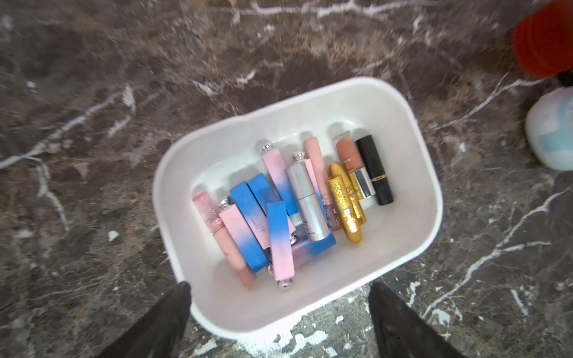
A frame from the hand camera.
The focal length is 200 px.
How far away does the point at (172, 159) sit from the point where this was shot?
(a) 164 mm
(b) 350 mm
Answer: a
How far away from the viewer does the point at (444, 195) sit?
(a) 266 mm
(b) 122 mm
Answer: a
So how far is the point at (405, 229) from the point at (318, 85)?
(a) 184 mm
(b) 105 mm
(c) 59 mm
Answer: a
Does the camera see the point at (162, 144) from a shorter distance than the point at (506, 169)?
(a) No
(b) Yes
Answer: b
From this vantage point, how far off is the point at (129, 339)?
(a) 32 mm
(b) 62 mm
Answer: b
